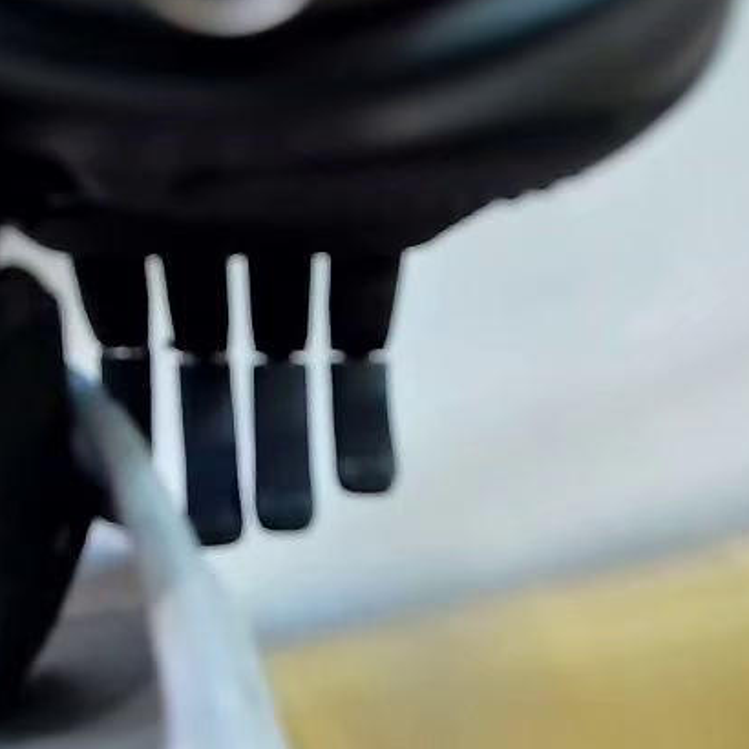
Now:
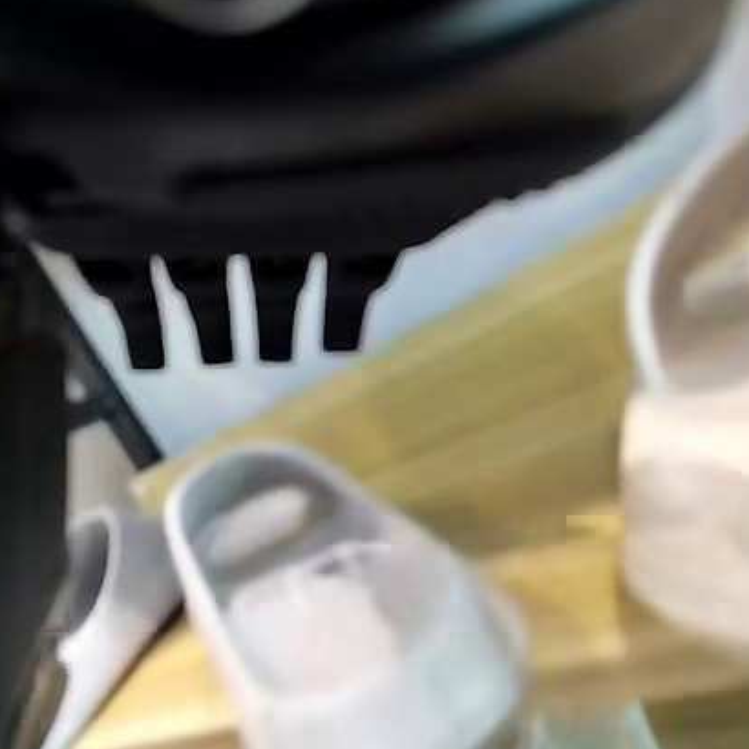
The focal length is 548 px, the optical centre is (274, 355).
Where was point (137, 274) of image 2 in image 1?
on the gripper
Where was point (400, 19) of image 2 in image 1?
on the gripper
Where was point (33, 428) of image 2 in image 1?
on the gripper
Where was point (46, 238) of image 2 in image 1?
on the gripper
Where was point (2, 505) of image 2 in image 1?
on the gripper
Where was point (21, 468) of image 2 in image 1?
on the gripper
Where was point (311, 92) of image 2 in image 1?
on the gripper
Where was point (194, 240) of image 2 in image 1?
on the gripper
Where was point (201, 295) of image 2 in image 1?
on the gripper
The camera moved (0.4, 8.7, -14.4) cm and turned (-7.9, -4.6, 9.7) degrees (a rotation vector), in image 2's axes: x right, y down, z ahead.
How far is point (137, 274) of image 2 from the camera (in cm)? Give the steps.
In image 1: it moves with the camera, so can't triangulate
Depth by eye: about 10.0 cm
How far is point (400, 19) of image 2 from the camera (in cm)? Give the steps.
In image 1: it moves with the camera, so can't triangulate
Depth by eye: about 4.5 cm
